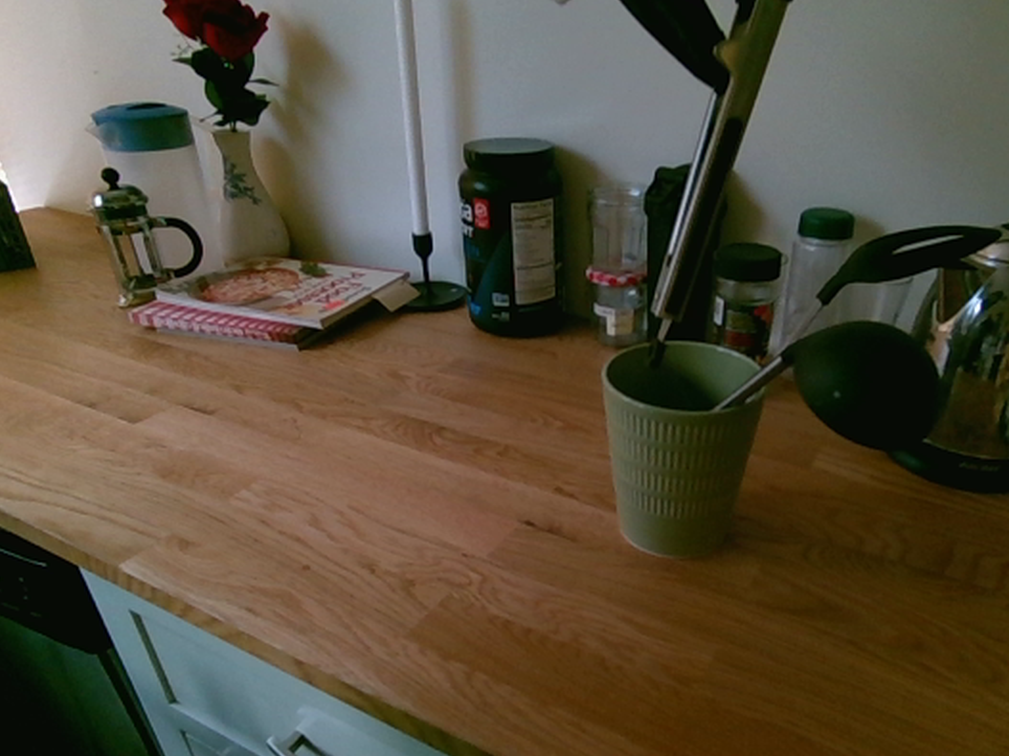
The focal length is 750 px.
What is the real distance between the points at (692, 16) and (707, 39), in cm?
1.7
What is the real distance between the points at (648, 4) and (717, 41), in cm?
4.8
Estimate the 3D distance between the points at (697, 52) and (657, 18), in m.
0.032
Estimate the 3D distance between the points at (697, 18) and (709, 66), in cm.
2.8
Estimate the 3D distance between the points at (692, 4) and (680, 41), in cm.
2.0
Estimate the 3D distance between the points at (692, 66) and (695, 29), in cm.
2.5
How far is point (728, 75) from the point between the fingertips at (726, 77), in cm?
0.8
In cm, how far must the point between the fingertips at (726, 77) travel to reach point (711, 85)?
1.2
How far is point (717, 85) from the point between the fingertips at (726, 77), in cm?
1.3
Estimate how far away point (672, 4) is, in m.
0.444
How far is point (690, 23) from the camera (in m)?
0.453
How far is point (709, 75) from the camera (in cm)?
47.5
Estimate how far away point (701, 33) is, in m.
0.459
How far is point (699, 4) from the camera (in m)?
0.451
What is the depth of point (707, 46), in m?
0.464
